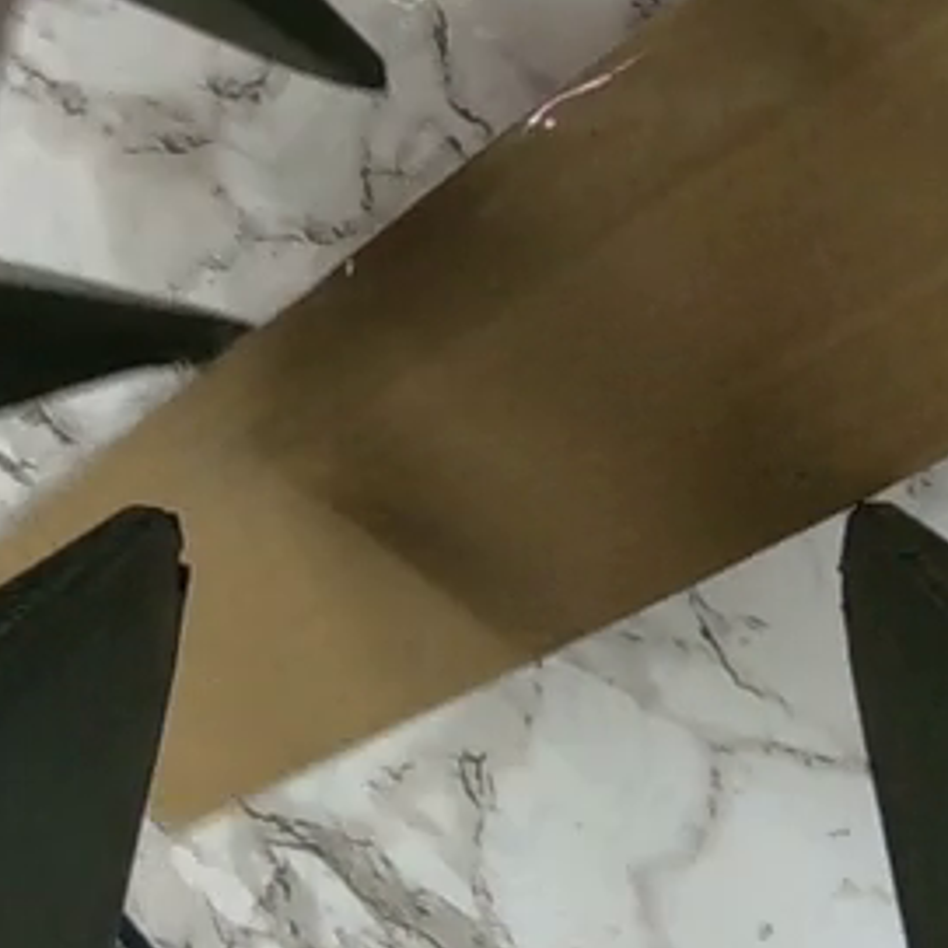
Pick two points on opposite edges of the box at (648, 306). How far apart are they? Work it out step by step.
Physical span ≈ 5.1 cm
Edges: (519, 128), (807, 524)
Span in pixels = sqrt((807 - 519)^2 + (524 - 128)^2) = 490 px
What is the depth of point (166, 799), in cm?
19.3
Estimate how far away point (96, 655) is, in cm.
12.0
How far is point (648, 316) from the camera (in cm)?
14.4
